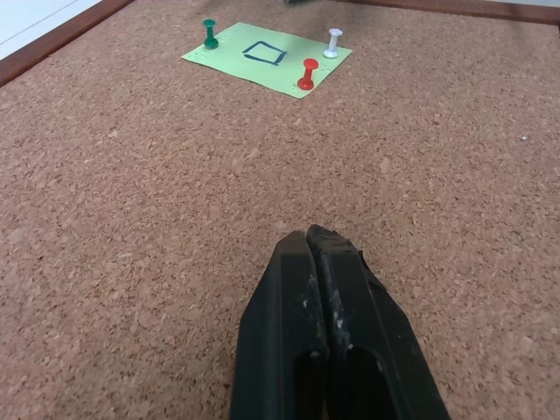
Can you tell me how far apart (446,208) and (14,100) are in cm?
19.5

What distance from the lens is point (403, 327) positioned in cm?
6.3

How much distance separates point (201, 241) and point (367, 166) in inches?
2.56

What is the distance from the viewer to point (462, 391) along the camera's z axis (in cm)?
8.0

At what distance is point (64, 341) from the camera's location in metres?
0.090

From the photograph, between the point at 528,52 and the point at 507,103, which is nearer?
the point at 507,103

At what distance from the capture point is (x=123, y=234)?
11.1 centimetres

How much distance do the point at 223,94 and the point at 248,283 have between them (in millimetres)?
96

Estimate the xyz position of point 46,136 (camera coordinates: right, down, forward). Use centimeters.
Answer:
(-9.8, -3.1, 14.3)

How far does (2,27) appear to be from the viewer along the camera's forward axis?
24.0 cm

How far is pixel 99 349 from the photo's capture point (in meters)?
0.089

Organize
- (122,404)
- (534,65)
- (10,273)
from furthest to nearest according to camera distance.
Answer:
(534,65)
(10,273)
(122,404)

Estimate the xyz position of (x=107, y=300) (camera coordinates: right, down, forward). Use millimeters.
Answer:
(-49, 26, 97)

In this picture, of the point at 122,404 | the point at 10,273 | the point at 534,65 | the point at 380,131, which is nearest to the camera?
the point at 122,404

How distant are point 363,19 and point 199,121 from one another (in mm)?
126

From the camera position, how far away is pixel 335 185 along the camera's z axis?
0.121m

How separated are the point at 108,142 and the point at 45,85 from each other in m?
0.064

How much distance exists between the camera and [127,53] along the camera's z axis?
0.185 m

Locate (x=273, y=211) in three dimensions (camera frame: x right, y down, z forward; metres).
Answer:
(-0.002, 0.000, 0.115)

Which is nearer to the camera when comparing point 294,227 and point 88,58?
point 294,227

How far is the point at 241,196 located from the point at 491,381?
3.45 inches

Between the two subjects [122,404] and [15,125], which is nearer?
[122,404]

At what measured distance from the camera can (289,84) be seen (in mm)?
161
